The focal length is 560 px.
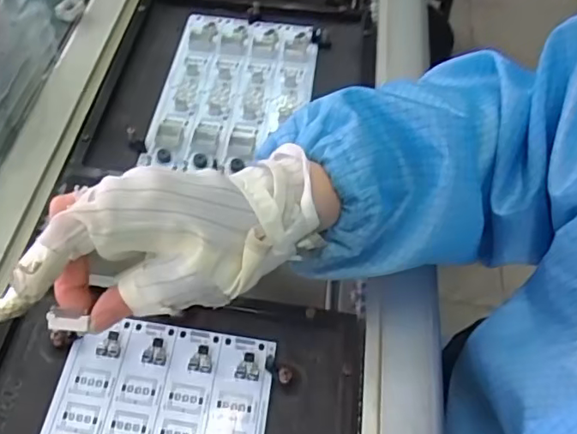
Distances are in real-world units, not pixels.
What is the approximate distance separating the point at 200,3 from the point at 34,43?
198 mm

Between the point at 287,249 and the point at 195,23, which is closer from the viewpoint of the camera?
the point at 287,249

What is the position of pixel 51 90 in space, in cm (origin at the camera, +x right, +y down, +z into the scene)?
(-21.2, -11.2, 48.4)

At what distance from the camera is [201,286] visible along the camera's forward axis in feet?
0.889

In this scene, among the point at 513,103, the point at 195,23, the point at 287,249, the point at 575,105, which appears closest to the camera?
the point at 287,249

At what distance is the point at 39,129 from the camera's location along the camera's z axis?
454mm

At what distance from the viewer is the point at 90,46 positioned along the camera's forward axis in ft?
1.807

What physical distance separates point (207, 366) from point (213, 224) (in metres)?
0.122

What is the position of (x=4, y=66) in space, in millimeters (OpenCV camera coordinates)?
(-225, -119, 427)

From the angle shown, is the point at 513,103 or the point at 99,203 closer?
the point at 99,203

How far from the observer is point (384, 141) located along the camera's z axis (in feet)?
1.094

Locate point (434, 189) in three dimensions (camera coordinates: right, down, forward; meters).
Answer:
(0.079, -0.014, 0.321)

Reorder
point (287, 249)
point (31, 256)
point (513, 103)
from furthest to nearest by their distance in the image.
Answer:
point (513, 103)
point (287, 249)
point (31, 256)

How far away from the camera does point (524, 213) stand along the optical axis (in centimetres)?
35.4

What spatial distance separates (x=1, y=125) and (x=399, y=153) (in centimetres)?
29.8

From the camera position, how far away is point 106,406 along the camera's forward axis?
0.322 meters

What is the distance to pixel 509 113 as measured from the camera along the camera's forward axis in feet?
1.161

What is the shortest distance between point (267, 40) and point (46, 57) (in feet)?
0.689

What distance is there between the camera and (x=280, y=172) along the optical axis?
0.983ft

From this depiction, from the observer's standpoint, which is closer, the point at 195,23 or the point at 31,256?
the point at 31,256

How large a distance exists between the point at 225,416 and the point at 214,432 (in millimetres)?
12

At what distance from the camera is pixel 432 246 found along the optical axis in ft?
1.074

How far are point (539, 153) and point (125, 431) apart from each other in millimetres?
294
